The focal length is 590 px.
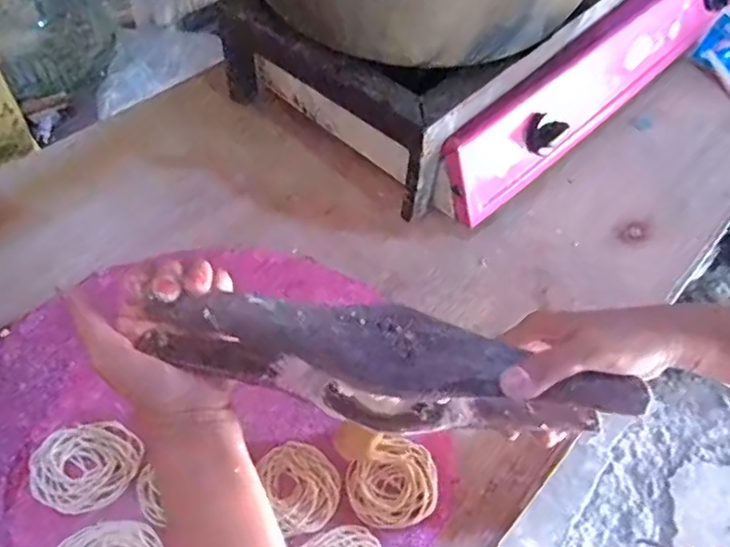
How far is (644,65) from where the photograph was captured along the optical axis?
2.749ft

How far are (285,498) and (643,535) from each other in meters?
1.26

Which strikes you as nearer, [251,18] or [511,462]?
[511,462]

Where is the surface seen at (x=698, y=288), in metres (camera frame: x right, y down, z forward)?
(1.011, 0.045, 1.804)

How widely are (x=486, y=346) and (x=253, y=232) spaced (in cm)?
36.0

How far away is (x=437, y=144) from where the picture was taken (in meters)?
0.59

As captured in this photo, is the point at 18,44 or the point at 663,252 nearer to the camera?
the point at 663,252

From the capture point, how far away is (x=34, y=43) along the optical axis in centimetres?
84.1

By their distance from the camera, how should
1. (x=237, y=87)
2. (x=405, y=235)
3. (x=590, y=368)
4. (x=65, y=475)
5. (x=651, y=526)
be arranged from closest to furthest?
(x=590, y=368), (x=65, y=475), (x=405, y=235), (x=237, y=87), (x=651, y=526)

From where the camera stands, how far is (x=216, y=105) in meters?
0.78

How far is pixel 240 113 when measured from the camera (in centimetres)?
77.2

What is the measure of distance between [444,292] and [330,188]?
19.7 centimetres

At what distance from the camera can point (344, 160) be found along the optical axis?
731mm

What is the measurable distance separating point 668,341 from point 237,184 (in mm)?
497

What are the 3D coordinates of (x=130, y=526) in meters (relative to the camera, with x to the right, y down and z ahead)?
(-0.178, 0.192, 0.451)

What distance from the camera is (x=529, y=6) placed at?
545mm

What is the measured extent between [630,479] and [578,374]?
130.7 centimetres

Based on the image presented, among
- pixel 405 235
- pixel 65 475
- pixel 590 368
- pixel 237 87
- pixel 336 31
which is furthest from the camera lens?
pixel 237 87

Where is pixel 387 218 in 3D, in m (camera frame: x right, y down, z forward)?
(0.025, -0.062, 0.674)

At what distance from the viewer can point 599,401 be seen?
1.204ft

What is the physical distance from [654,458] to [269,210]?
1.30 meters

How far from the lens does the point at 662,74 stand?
33.25 inches

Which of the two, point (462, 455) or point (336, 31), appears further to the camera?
point (336, 31)
